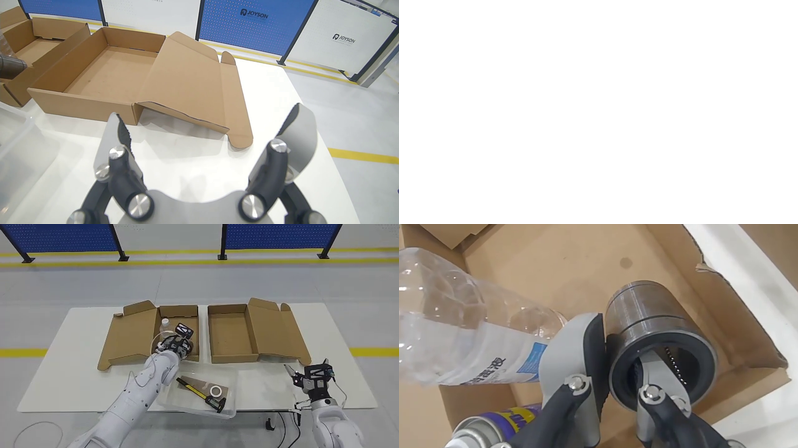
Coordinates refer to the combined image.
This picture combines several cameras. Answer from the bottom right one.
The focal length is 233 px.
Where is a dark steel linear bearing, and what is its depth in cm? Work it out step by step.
Pixel: (658, 329)
Edges: (606, 348), (708, 340)
Size in pixels = √((708 − 606)² + (348 − 340)²) = 102 px
Physical size ≈ 5.1 cm
Distance = focal length × physical size / size in pixels = 233 × 5.1 / 102 = 11.7 cm
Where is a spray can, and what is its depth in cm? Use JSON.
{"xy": [474, 440], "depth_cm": 11.8}
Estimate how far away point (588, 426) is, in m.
0.096
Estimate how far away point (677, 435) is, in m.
0.076
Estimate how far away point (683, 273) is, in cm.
19.4
